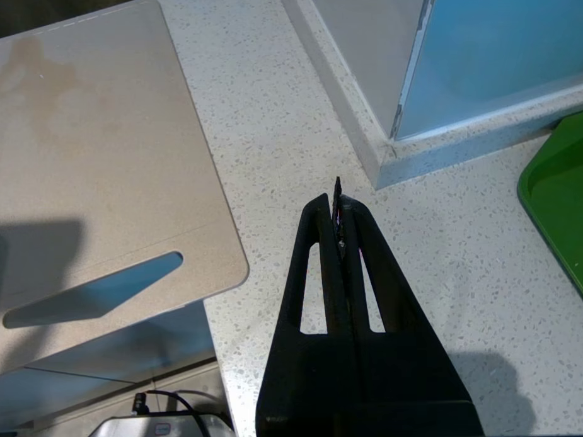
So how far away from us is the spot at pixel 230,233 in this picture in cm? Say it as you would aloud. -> Thirty-five centimetres
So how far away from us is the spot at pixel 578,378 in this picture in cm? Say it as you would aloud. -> Twenty-nine centimetres
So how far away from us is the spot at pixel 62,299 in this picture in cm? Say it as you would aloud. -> Thirty-three centimetres
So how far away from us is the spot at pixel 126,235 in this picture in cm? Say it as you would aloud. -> Thirty-five centimetres
